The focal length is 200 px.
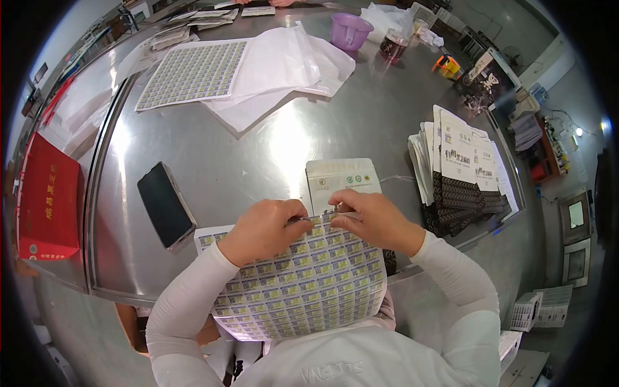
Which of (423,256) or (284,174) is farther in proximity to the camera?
(284,174)

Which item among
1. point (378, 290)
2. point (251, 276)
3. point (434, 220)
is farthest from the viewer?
point (434, 220)

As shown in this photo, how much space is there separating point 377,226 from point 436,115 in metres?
0.309

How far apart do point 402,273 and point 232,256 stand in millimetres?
291

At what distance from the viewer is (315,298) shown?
280mm

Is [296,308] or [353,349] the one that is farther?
[296,308]

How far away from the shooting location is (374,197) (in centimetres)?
25.3

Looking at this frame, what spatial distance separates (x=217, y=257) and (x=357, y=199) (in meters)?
0.189

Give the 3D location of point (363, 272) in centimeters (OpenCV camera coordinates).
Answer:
(8.8, 11.8, 29.6)

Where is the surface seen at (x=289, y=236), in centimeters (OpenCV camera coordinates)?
(-2.3, 4.7, 24.9)

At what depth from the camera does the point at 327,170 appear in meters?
0.359

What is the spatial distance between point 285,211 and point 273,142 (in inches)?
6.90

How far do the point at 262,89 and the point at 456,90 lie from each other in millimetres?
770

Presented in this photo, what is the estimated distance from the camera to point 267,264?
0.283 meters

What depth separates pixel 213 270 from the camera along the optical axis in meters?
0.203

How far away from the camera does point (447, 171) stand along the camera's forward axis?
355 mm

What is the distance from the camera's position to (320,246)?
29.6 cm

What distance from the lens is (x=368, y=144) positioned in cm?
40.2

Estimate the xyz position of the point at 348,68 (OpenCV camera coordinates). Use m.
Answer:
(0.110, -0.359, 0.454)

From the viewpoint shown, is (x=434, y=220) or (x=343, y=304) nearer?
(x=343, y=304)

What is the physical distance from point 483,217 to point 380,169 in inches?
13.74

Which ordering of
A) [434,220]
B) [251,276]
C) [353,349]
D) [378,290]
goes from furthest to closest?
[434,220]
[378,290]
[251,276]
[353,349]

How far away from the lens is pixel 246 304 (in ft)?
0.854
